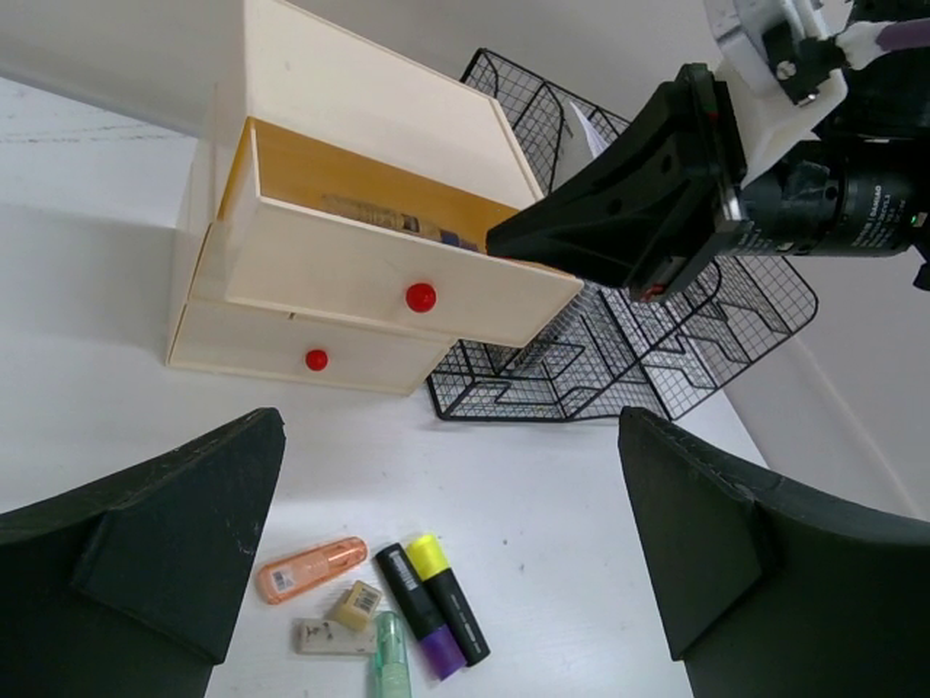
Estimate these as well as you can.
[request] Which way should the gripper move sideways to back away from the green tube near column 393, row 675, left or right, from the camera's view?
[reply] right
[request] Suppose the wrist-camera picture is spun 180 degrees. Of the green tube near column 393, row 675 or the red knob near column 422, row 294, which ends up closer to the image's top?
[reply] the green tube
